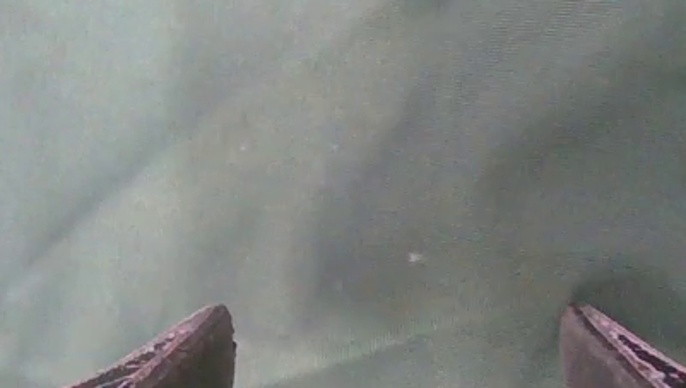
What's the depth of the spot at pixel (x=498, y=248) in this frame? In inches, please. 5.9in.
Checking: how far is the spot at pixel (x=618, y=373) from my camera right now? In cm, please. 10.7cm.
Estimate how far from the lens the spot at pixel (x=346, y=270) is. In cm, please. 16.8cm.
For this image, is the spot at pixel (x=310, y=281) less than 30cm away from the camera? Yep.
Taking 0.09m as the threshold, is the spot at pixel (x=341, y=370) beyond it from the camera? Yep.
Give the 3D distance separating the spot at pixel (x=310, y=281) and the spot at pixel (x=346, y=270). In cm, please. 1.0cm.
